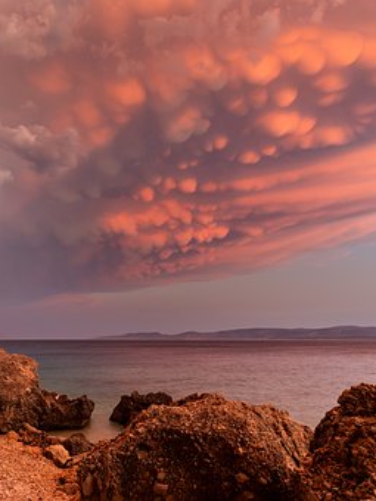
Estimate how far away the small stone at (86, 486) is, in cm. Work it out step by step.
Edge pixels: (88, 474), (88, 498)
Actual size ≈ 35.7 cm
Apparent size = 498 − 474 = 24 px
Focal length ≈ 410 px
Distance = focal length × actual size ÷ apparent size = 410 × 35.7 ÷ 24 = 609.9 cm
